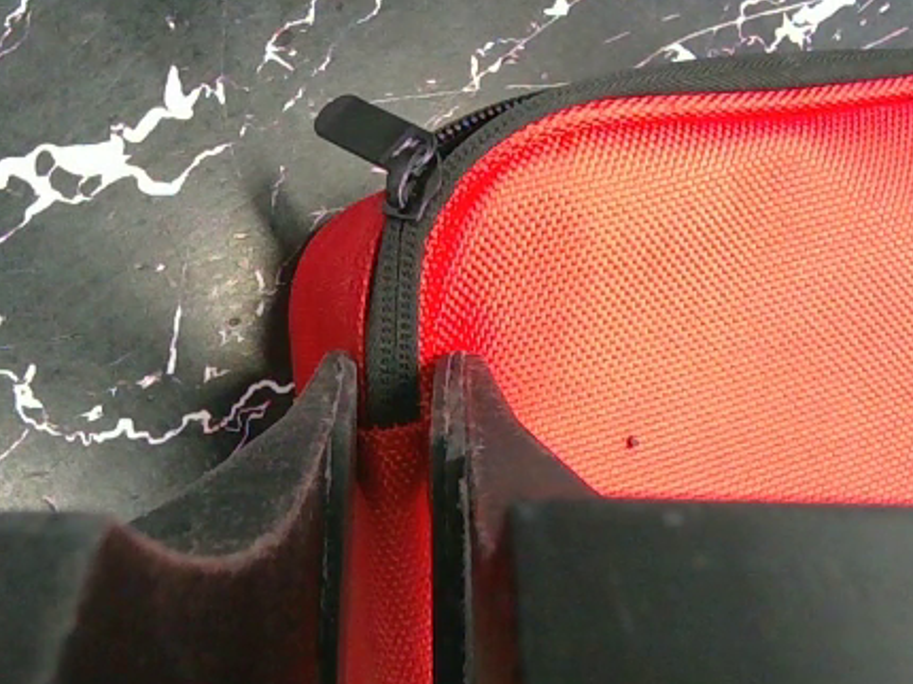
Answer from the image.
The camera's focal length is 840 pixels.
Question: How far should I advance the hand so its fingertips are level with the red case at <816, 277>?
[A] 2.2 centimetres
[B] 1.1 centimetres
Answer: [A]

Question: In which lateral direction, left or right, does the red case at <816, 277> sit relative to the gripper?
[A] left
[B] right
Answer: [B]

